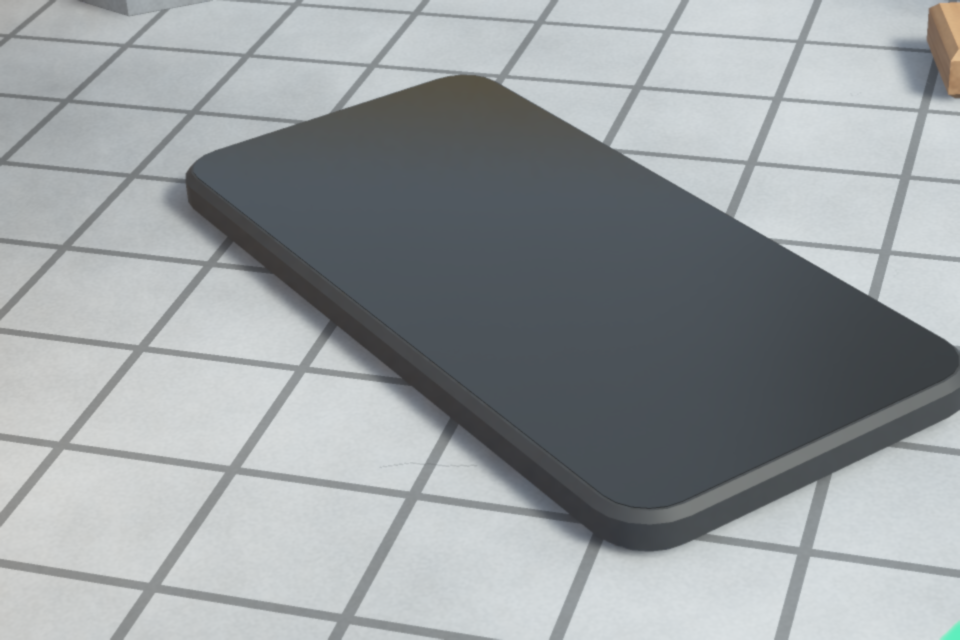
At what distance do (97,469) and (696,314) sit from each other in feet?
0.357

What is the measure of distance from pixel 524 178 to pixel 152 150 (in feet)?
0.298

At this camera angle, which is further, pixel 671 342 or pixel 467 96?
pixel 467 96

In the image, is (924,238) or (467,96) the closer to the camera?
(924,238)

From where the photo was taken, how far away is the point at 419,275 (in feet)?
1.246

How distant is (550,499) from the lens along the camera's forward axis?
332 mm

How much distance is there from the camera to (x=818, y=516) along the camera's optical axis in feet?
1.063

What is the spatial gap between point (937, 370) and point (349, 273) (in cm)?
11.0

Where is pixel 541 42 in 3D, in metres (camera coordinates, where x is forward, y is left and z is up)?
(0.490, -0.015, 0.067)

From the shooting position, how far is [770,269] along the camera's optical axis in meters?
0.375

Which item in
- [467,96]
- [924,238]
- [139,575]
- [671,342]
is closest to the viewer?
[139,575]

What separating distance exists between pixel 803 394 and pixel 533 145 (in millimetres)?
107

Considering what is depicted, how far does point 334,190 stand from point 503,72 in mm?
80

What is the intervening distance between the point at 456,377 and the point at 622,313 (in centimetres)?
3.5

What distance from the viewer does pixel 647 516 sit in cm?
31.4

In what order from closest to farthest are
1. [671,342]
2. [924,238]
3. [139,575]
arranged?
[139,575]
[671,342]
[924,238]

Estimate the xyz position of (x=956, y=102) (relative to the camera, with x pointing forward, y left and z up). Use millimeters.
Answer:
(450, -106, 48)

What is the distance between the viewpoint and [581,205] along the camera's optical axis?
15.76 inches

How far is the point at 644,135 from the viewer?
1.456 feet

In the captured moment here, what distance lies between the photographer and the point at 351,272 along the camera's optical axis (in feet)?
1.254

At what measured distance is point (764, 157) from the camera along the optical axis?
43.2cm

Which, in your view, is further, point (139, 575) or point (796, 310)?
point (796, 310)

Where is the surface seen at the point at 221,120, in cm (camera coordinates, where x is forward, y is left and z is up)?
(46.1, 5.9, 4.5)
